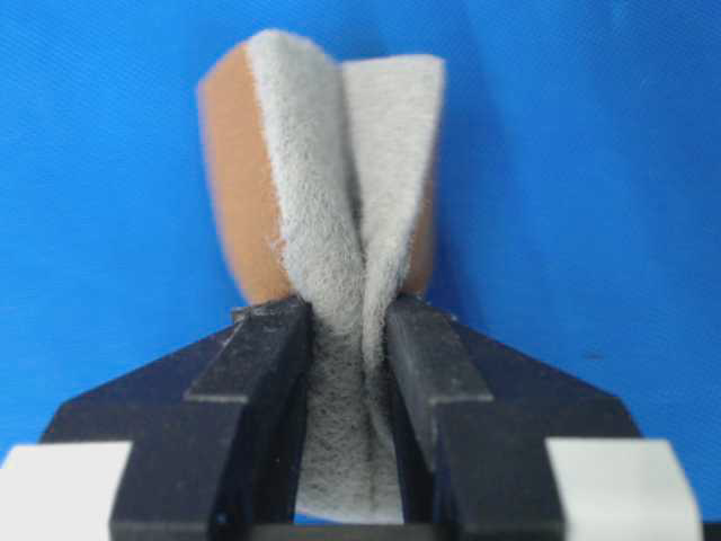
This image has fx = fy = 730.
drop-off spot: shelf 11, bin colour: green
Input: Given 70 mm, is the sponge near [326, 169] nearer the camera than that? Reply YES or NO.
Output: NO.
Input: the surface at [37, 356] or the surface at [58, 468] nearer to camera
Output: surface at [58, 468]
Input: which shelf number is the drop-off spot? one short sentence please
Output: the drop-off spot is shelf 11.
Input: For the log: distance between the sponge near [326, 169] and the surface at [33, 321], in mm? A rough figure will do. Number only.
Output: 71
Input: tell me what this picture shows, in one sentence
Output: a gripper with two dark fingers is pinching a folded, fuzzy grey and orange-brown piece of soft material over a blue surface.
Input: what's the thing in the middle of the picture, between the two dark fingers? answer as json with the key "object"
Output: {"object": "folded soft grey and orange-brown piece, like a sponge or cloth"}
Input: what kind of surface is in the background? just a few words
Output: a plain blue, fabric-like surface
Input: For this image, determine the depth of the surface at [187, 301]. I need it in mm. A rough figure will do. Number only.
Output: 160
